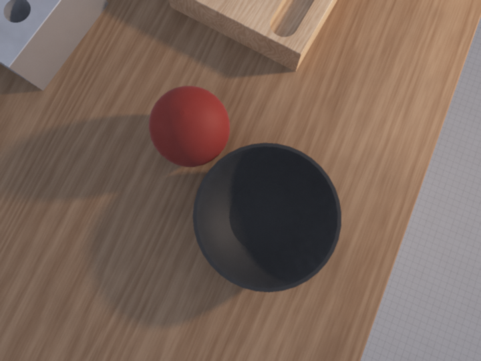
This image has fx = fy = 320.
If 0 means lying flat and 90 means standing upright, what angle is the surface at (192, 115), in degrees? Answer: 11
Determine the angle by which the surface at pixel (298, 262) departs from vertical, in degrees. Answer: 36
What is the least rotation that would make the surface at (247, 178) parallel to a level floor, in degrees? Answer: 36
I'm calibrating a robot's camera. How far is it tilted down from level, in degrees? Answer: 81
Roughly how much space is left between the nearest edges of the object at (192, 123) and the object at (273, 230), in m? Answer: 0.006
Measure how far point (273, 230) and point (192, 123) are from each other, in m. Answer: 0.117
